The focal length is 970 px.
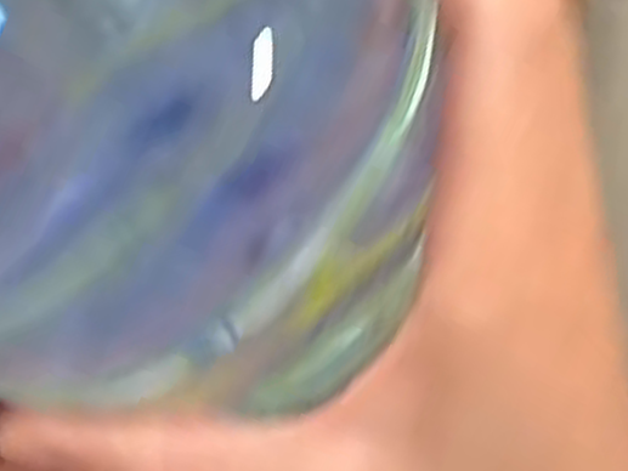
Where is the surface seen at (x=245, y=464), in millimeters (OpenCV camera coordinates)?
(-11, 37, 153)

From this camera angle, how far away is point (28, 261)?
0.522ft

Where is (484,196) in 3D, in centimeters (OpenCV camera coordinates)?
(2.4, -0.5, 13.8)

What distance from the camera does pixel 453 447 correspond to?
147mm

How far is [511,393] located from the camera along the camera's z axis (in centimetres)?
14.3

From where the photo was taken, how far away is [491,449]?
0.478 feet

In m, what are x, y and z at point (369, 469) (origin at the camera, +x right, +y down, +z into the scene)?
(0.009, 0.038, 0.152)

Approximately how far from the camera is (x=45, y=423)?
0.494 ft

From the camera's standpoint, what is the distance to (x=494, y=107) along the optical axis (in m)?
0.136

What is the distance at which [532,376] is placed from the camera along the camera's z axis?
14.2cm

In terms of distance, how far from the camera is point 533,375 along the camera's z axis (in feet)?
0.467

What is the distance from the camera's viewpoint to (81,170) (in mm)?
161
